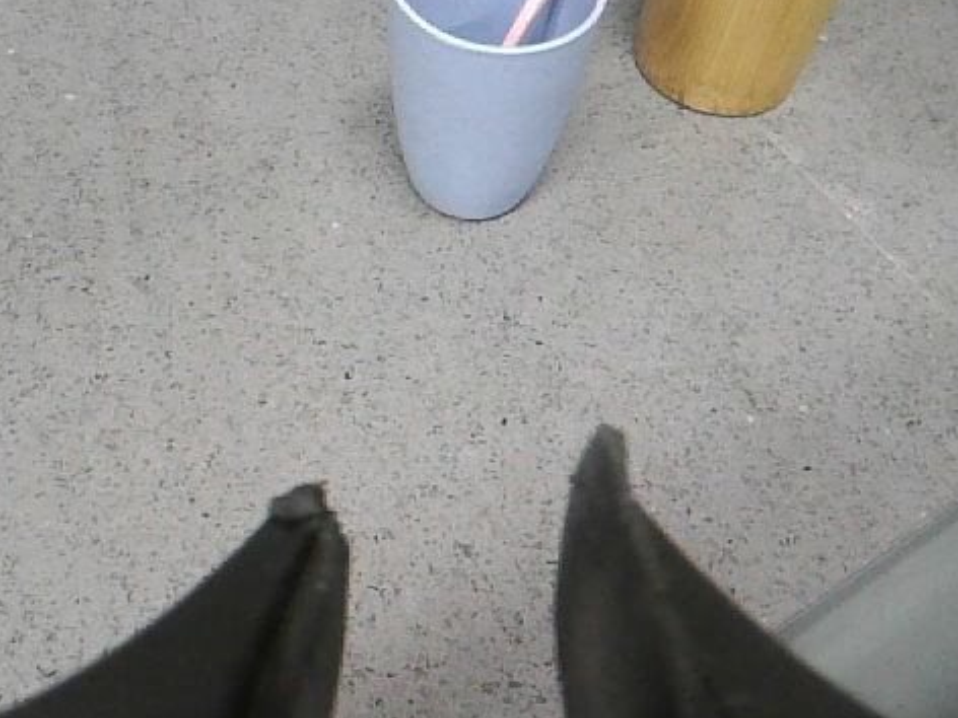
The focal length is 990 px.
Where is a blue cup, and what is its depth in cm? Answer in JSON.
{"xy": [482, 108], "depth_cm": 35.4}
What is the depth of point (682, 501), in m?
0.364
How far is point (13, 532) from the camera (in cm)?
33.5
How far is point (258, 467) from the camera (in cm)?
35.6
